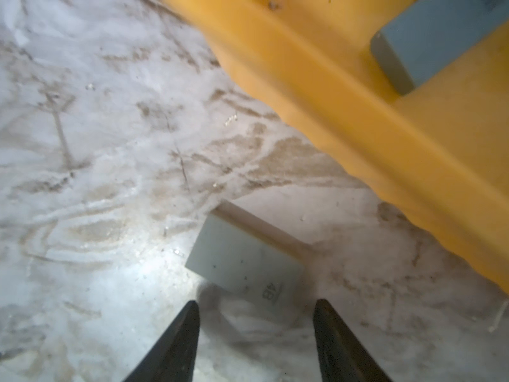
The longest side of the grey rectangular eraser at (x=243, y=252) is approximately 4.4 cm.
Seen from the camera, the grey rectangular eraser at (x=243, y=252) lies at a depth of 8.7 cm.
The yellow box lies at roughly 8.7 cm from the camera.
